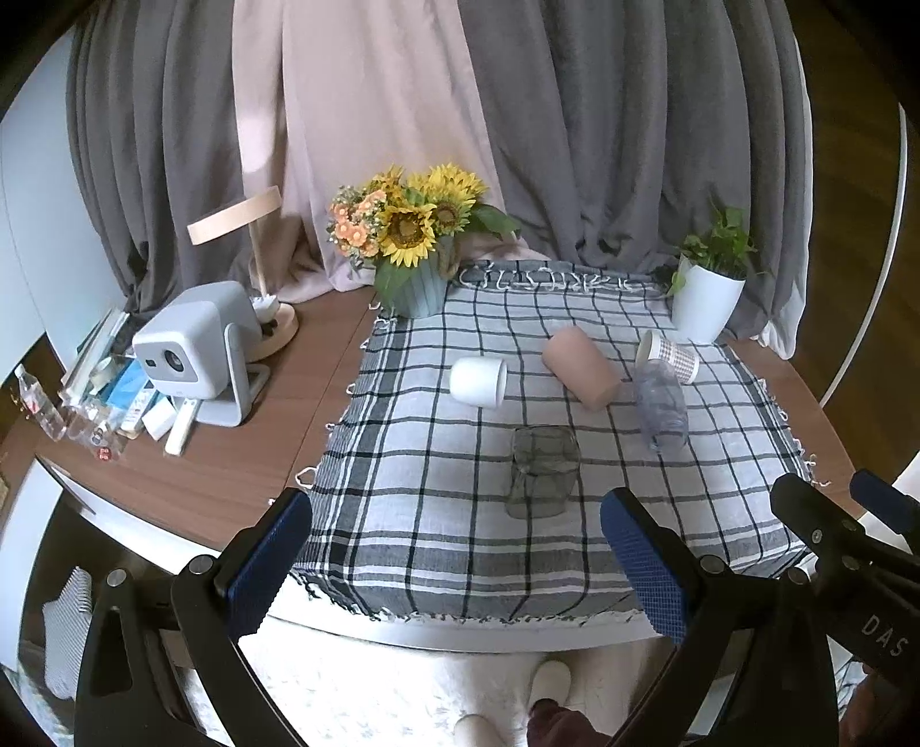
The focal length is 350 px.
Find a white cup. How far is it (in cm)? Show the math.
Location: (479, 381)
Endpoints: (474, 405), (481, 356)
Span in the image = sqrt((481 - 474)**2 + (405 - 356)**2) = 49 px
Physical span ~ 6.4 cm
Distance = focal length * physical span / span in the image = 350 * 6.4 / 49 = 45.7 cm
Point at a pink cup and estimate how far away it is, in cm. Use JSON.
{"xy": [581, 366], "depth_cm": 45.0}
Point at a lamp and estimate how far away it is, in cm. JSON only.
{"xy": [262, 270], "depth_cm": 66.1}
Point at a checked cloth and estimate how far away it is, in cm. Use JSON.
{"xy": [437, 535], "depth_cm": 34.6}
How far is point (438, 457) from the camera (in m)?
0.421
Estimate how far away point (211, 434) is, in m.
0.460
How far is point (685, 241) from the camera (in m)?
0.473
